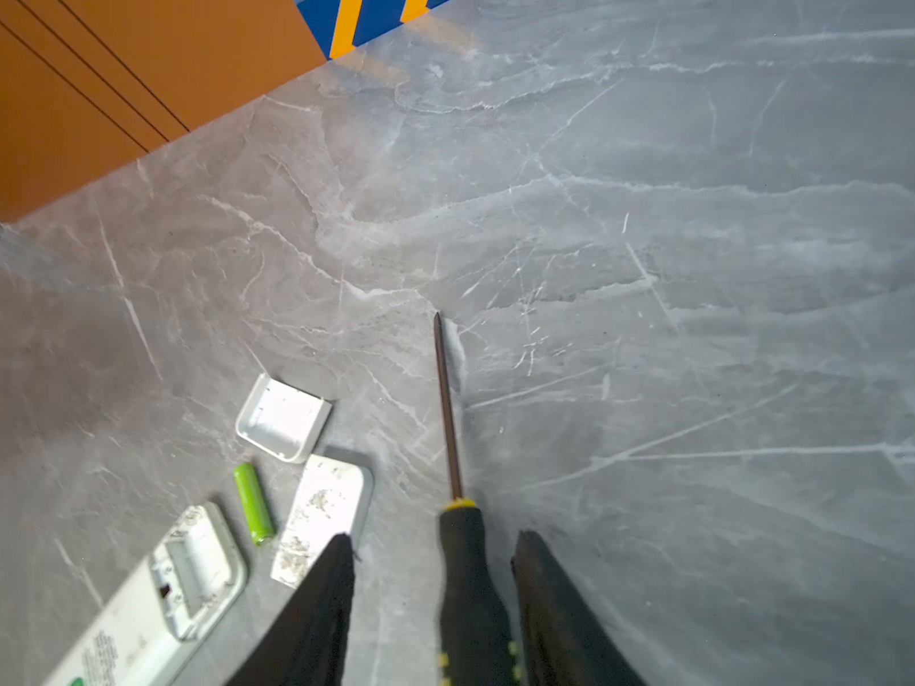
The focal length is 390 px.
<question>With respect to the gripper, is the stained cover at pixel (322, 515) located on the left or on the right? Reply in plain English.</question>
<answer>With the gripper as reference, the stained cover at pixel (322, 515) sits to the left.</answer>
<question>With respect to the gripper, is the green battery at pixel (254, 504) located on the left or on the right? Reply in plain English.</question>
<answer>With the gripper as reference, the green battery at pixel (254, 504) sits to the left.</answer>
<question>If the end effector travels 5 centimeters straight along where it's pointed, does it stop short of the green battery at pixel (254, 504)? (yes/no)</question>
<answer>Yes</answer>
<question>The stained cover at pixel (322, 515): still ahead of the fingertips after they advance 8.8 centimeters in the direction they face? (yes/no)</question>
<answer>No</answer>
